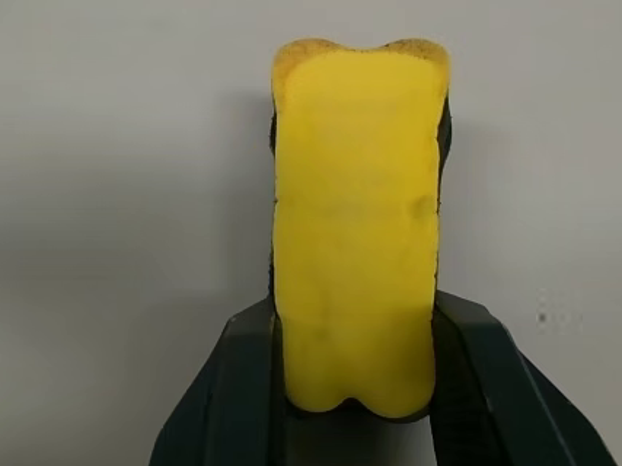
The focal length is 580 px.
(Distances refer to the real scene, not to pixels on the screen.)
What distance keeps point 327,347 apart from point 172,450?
0.03 meters

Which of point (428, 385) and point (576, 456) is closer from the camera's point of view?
point (576, 456)

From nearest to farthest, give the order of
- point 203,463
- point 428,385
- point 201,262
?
point 203,463
point 428,385
point 201,262

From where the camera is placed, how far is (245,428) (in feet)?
0.21

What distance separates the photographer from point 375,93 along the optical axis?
97 millimetres

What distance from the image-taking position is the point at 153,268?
118 millimetres

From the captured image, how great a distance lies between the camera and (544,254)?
0.387 feet

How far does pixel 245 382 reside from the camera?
2.72 inches

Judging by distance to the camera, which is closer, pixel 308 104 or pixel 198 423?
pixel 198 423

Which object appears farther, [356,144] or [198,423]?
[356,144]

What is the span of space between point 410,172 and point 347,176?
1.0 cm

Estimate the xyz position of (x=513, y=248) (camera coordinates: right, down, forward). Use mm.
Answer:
(41, 3, 117)

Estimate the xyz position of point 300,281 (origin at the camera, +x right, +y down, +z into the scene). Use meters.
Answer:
(-0.002, 0.008, 0.090)

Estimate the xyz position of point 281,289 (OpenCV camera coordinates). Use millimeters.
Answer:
(-5, 9, 90)

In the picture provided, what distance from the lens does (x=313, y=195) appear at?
9.3cm

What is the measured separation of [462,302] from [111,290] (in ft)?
0.23

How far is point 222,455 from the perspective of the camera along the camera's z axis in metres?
0.06

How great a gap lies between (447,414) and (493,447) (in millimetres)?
16

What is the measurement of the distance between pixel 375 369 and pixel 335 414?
14 millimetres

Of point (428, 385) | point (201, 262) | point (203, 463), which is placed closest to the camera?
point (203, 463)

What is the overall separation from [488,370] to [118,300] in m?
0.08

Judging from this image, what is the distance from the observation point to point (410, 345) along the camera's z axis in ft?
0.29

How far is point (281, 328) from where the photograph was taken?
0.09 m
